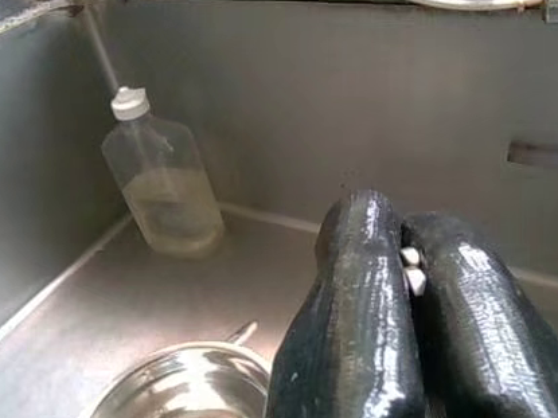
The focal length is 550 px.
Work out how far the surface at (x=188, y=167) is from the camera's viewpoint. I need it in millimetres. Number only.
474

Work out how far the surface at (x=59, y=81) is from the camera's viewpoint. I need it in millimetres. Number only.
486

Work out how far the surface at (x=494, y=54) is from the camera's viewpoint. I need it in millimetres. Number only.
335

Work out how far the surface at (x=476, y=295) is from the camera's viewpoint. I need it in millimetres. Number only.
62

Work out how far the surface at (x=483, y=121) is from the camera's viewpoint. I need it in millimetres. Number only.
363

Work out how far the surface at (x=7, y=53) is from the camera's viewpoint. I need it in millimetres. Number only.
446

